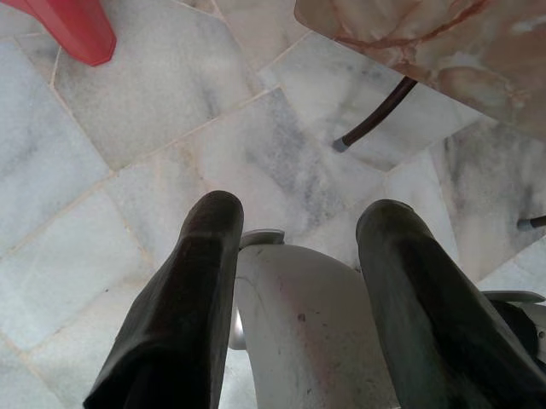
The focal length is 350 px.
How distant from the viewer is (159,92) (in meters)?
0.60

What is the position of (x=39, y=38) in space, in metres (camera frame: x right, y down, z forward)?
(-0.388, -0.275, 0.559)

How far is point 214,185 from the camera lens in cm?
62.6

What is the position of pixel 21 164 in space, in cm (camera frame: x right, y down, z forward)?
(-42.0, -6.9, 56.3)

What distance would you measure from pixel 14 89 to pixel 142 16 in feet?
0.79

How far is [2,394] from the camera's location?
0.57 m

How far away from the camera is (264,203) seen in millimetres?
647

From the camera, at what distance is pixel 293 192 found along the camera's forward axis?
0.66 meters

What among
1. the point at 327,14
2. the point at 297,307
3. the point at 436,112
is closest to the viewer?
the point at 297,307

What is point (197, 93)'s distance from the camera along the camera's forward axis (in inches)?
24.20

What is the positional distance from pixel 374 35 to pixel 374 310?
361 millimetres

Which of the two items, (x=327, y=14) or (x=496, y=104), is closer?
(x=327, y=14)

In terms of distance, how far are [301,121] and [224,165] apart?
0.17m

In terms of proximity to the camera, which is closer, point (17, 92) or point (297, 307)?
point (297, 307)

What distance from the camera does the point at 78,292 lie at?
0.59m

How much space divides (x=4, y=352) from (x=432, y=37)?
0.77 meters

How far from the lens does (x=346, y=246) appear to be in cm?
68.4

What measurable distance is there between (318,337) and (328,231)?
1.857 feet

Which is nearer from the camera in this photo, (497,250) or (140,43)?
(140,43)

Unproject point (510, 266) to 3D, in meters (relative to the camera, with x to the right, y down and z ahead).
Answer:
(0.537, 0.139, 0.778)

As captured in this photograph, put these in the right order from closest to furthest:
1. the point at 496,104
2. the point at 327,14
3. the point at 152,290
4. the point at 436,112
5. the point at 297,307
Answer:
the point at 152,290
the point at 297,307
the point at 327,14
the point at 496,104
the point at 436,112

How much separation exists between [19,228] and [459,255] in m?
0.85

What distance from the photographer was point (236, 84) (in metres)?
0.63
